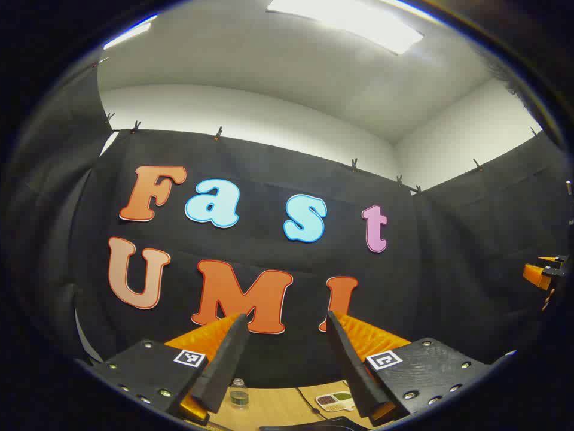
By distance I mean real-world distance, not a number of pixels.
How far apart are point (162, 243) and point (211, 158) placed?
47.0 centimetres

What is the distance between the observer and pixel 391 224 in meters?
0.894

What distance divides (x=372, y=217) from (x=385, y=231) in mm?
106

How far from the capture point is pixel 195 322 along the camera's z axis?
1.578 feet

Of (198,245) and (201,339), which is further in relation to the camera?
(198,245)

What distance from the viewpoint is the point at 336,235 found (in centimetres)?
76.3

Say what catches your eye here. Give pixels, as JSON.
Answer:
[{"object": "wooden table", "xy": [276, 406]}, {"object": "small clear bottle", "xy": [239, 392]}]

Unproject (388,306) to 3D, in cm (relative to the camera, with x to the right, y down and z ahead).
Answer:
(45.4, 45.9, 67.4)

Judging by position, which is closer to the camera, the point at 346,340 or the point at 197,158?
the point at 346,340

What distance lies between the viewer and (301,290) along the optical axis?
0.623 meters

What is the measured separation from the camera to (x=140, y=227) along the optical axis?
21.67 inches

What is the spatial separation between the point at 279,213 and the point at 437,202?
3.475 feet

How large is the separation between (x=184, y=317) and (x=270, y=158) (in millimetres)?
840

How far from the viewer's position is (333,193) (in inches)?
34.53

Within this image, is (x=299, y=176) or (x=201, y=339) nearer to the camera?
(x=201, y=339)

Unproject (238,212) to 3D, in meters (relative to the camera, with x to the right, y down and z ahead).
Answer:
(-0.182, -0.012, 0.695)

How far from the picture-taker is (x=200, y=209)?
65.5 centimetres

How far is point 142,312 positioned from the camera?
432mm
